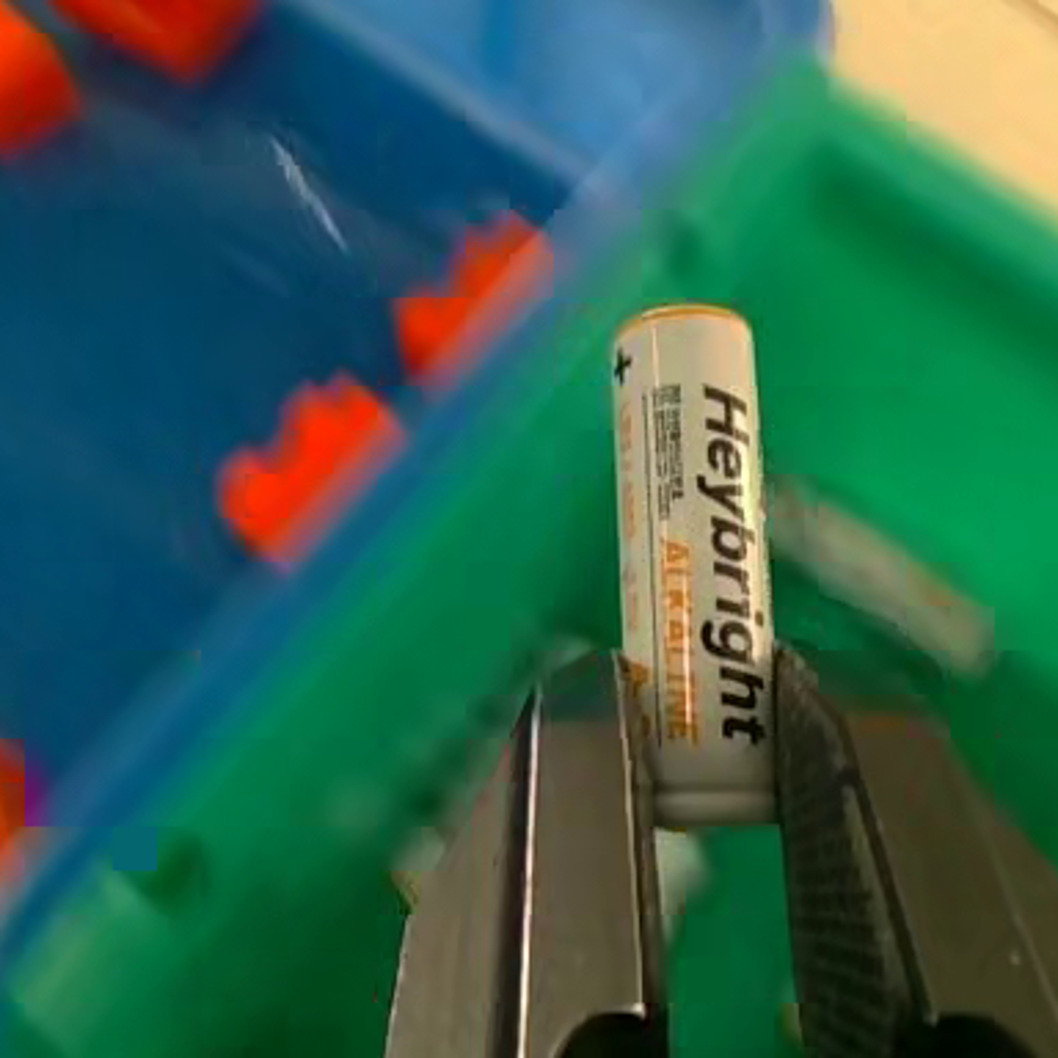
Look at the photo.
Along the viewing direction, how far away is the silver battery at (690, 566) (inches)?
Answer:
4 inches
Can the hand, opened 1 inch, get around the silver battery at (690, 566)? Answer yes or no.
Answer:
yes
